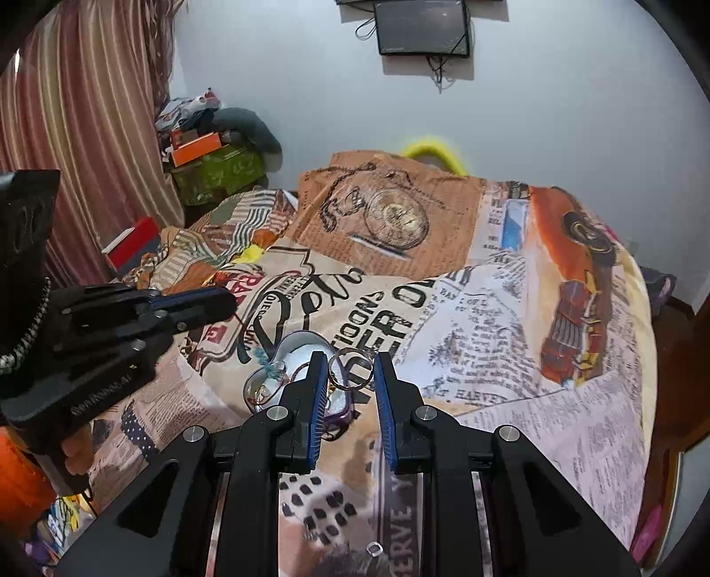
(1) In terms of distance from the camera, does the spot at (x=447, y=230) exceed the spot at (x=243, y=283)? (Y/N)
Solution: Y
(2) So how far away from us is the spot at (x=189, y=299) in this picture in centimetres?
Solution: 13.5 cm
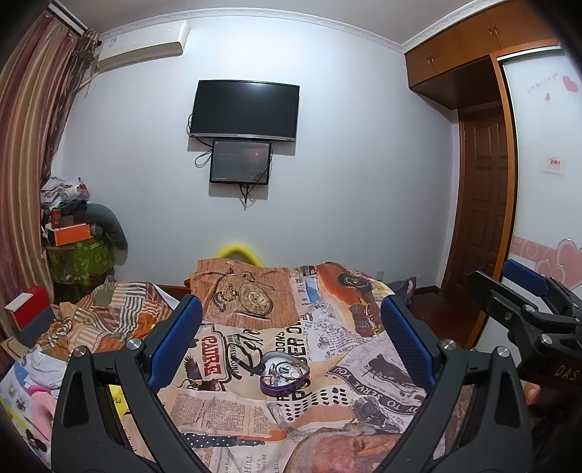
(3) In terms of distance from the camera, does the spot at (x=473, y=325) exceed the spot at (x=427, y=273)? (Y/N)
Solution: N
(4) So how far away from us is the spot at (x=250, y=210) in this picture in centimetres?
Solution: 154.1 cm
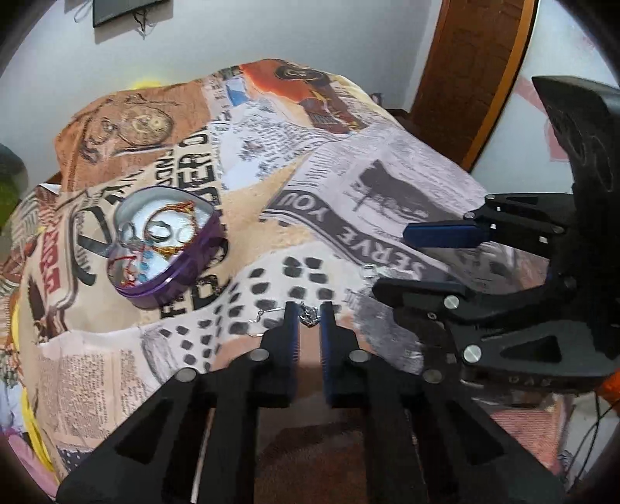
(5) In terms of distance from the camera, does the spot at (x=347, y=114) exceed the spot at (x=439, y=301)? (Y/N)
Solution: Y
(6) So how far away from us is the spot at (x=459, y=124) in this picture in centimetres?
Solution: 139.6 cm
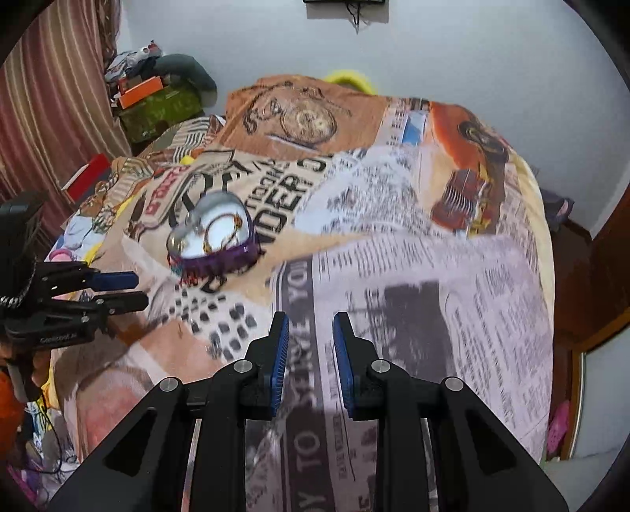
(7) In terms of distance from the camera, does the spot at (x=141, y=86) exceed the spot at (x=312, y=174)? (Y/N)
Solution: Y
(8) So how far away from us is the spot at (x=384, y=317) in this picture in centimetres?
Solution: 17.9 cm
